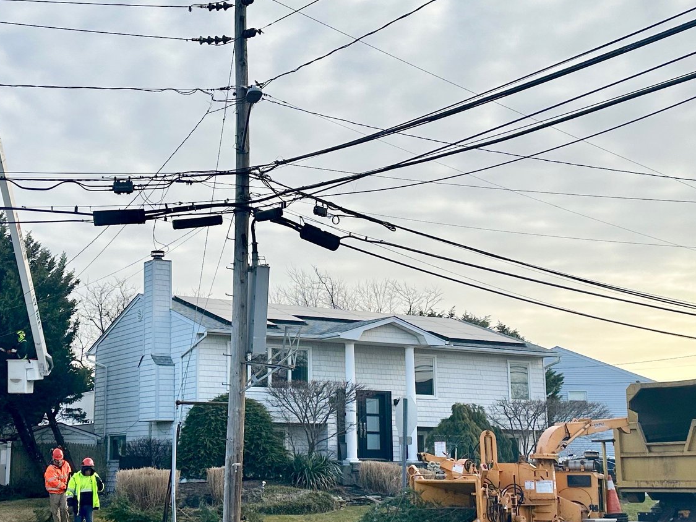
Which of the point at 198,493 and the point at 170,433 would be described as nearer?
the point at 198,493

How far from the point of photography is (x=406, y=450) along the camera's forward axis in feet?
114

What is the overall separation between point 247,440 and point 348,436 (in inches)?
256

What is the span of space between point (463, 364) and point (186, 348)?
1074 cm

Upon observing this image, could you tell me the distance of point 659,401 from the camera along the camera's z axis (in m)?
22.6

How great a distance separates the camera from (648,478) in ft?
72.3

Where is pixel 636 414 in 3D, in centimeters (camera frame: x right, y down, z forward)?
(557, 300, 2275)

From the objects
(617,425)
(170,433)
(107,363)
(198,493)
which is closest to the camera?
(617,425)

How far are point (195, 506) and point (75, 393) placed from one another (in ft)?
44.0

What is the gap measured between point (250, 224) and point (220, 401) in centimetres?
1195

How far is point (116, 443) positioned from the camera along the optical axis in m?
38.0

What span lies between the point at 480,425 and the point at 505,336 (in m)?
10.9

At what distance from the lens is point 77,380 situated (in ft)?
123

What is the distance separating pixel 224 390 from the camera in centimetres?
3374

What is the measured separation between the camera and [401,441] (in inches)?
1447

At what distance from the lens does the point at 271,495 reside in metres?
28.4

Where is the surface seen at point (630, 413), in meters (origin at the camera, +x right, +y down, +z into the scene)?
(5.50, 3.01, 23.00)

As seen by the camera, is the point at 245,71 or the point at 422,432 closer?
the point at 245,71

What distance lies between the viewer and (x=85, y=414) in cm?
4242

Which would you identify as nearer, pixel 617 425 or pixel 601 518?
pixel 601 518

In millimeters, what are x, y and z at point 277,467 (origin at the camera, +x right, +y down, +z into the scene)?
(-1890, 5492, 30088)

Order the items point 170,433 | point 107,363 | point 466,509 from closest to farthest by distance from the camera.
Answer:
point 466,509, point 170,433, point 107,363

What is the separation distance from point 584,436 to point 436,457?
3.46 m
